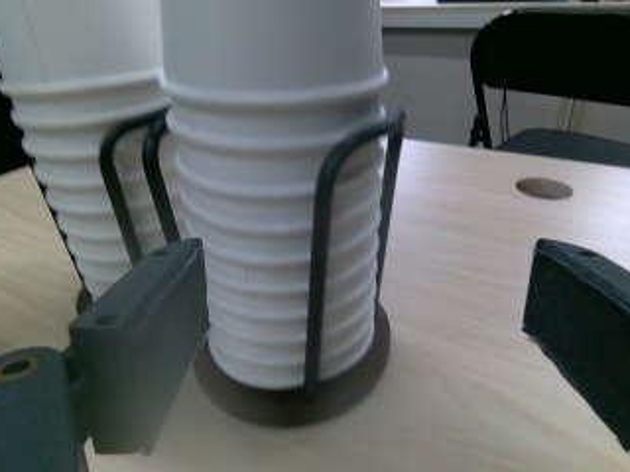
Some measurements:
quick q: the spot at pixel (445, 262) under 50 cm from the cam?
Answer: yes
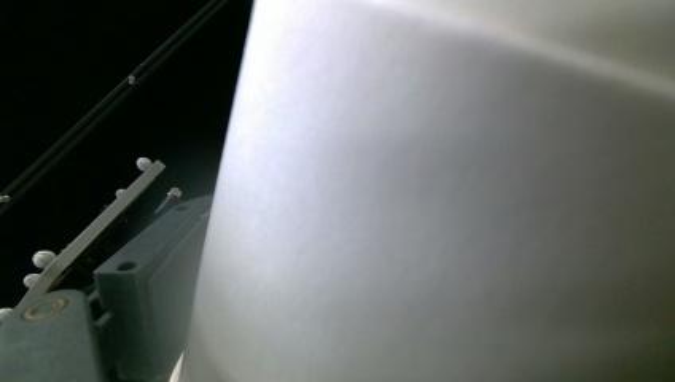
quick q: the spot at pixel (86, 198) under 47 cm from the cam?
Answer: no
